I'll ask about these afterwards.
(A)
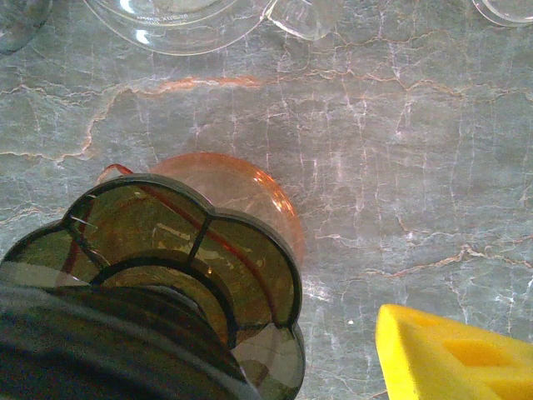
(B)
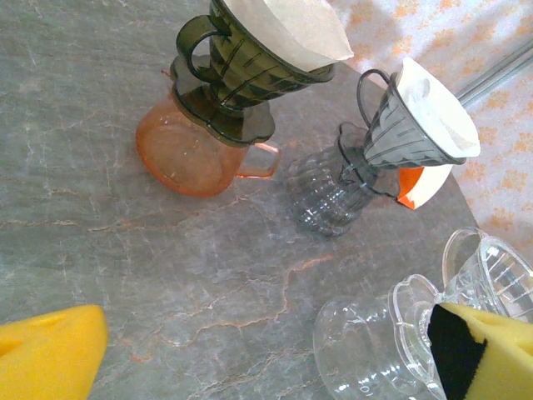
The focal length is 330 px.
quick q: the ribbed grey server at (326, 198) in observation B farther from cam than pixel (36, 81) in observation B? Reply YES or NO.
YES

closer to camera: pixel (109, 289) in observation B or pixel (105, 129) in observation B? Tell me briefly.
Pixel (109, 289) in observation B is nearer the lens.

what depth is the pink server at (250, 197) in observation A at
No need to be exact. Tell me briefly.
Estimated at 7 in.

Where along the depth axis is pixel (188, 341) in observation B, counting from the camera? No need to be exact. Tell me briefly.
It's about 10 in away.

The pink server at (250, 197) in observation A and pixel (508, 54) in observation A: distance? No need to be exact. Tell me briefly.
About 6 in apart.

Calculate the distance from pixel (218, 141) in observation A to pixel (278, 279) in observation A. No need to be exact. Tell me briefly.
4 in

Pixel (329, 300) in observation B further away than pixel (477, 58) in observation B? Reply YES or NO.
NO

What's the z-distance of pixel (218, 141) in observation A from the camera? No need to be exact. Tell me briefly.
7 in or so.

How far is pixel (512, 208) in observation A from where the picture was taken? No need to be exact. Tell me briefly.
It's roughly 7 in from the lens.

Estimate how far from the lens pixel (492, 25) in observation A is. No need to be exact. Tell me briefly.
Its depth is about 7 in.

